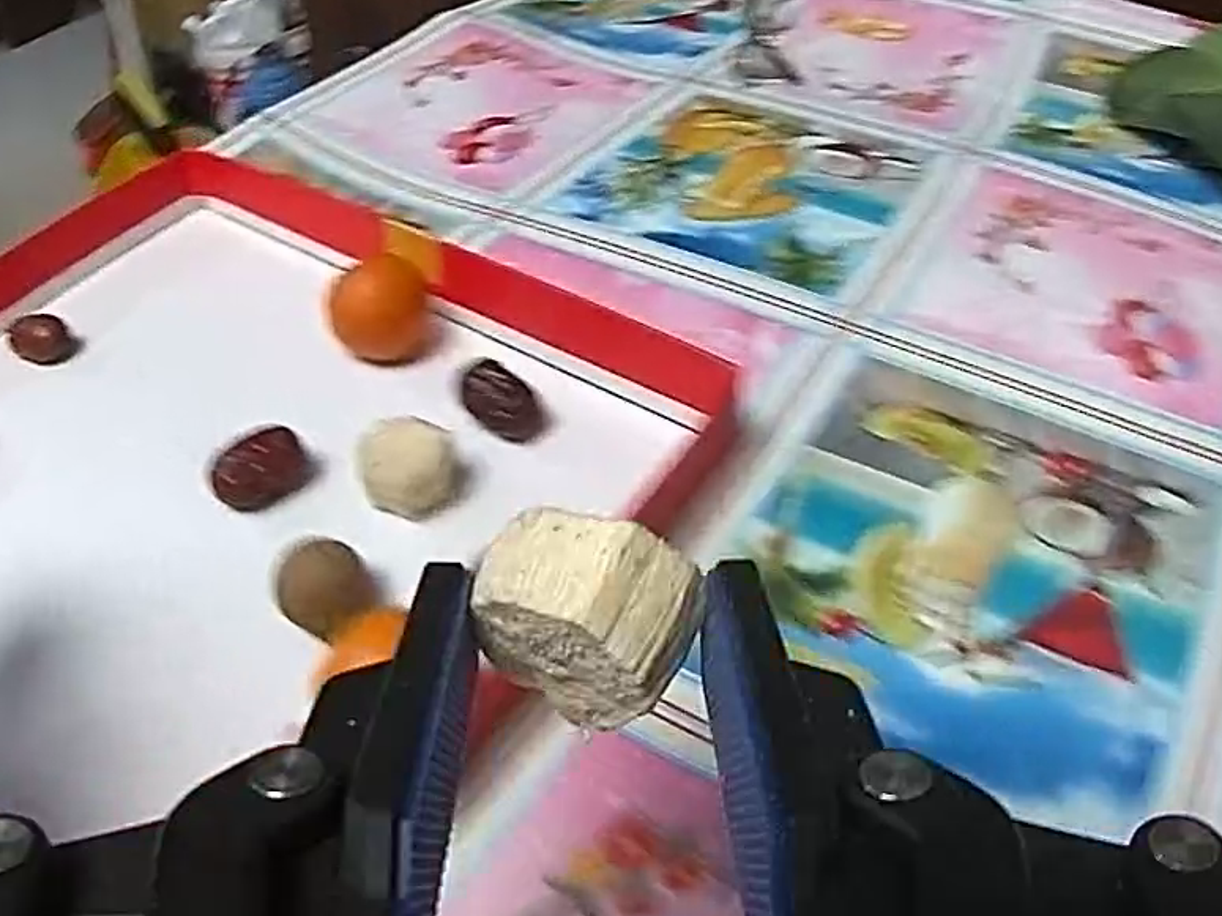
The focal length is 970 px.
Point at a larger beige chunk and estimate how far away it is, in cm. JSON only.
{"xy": [588, 607], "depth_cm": 10.1}
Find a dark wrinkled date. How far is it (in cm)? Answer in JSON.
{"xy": [264, 465], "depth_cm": 23.7}
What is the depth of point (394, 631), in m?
0.176
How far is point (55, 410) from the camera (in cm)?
27.4
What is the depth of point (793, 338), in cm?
29.1
